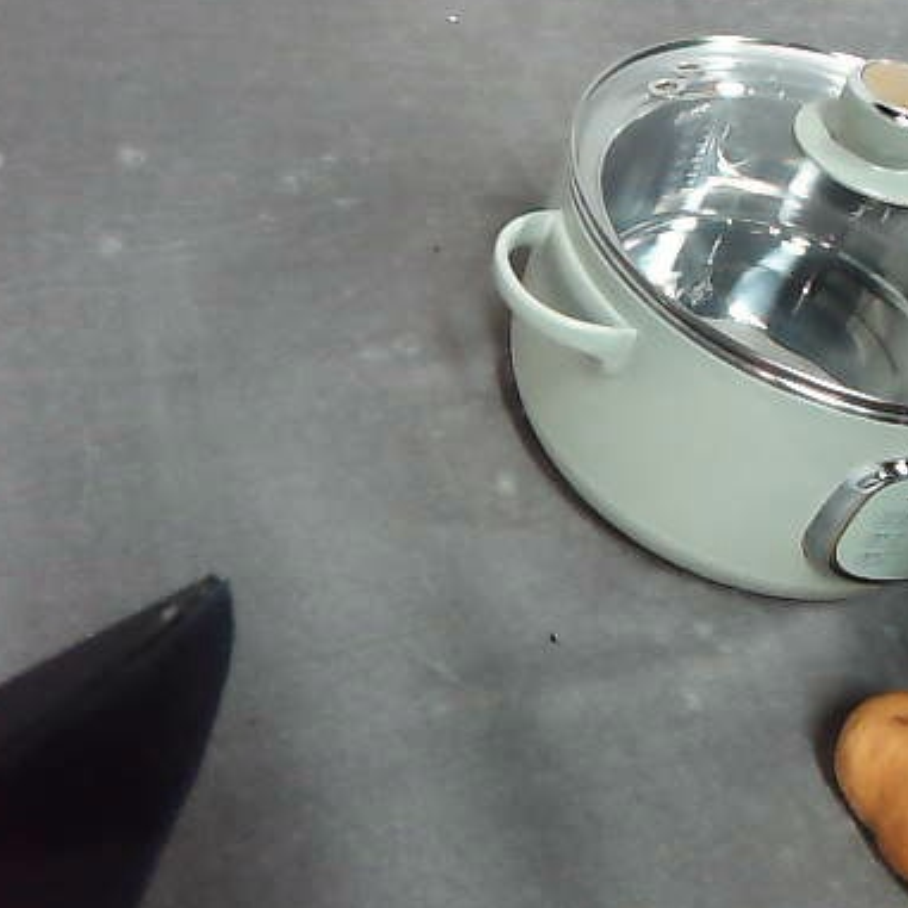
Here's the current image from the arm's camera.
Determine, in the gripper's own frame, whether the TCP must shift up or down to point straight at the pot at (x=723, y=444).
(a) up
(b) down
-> b
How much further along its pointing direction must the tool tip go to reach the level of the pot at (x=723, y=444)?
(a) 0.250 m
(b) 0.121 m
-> a
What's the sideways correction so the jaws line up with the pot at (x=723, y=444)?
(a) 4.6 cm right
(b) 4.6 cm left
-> a
